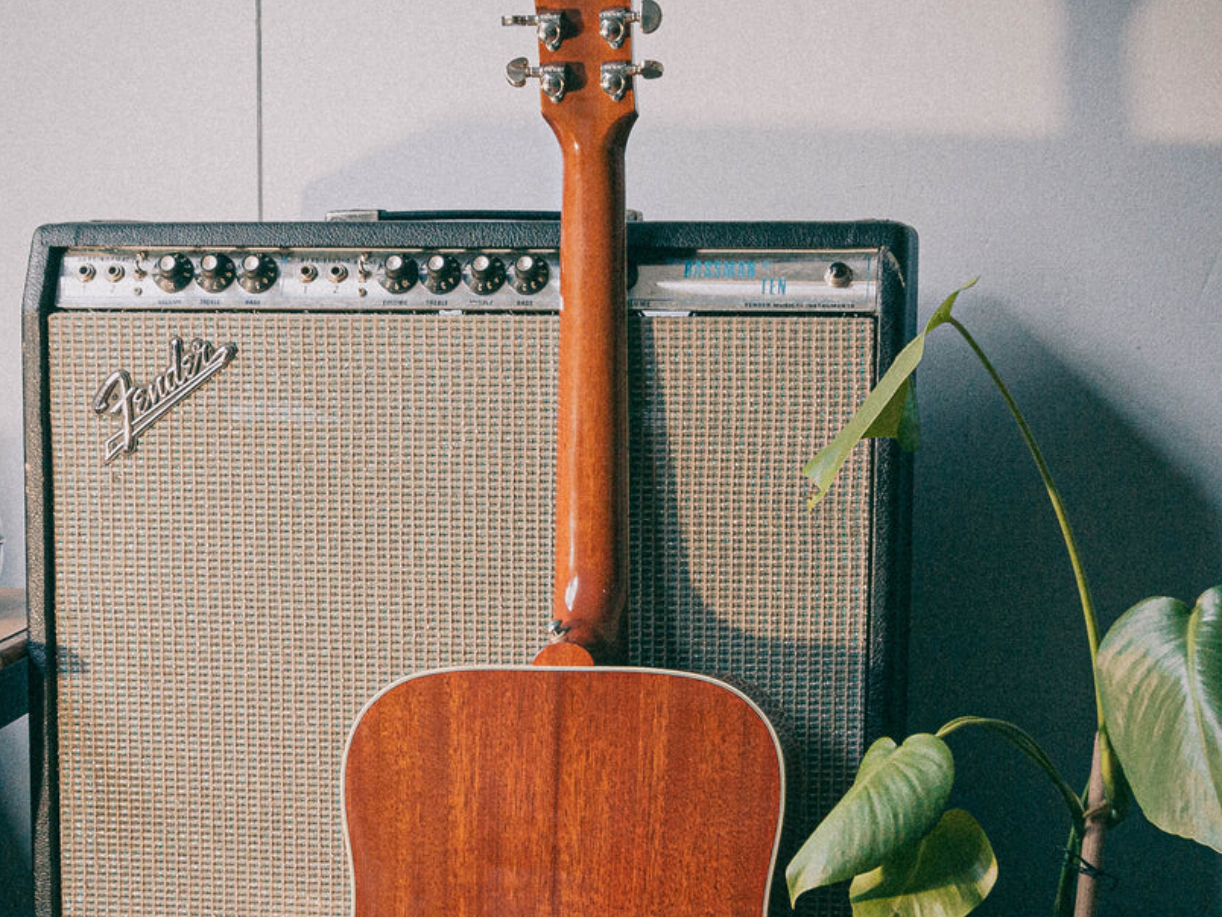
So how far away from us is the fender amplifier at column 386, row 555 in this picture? ~5.4 ft
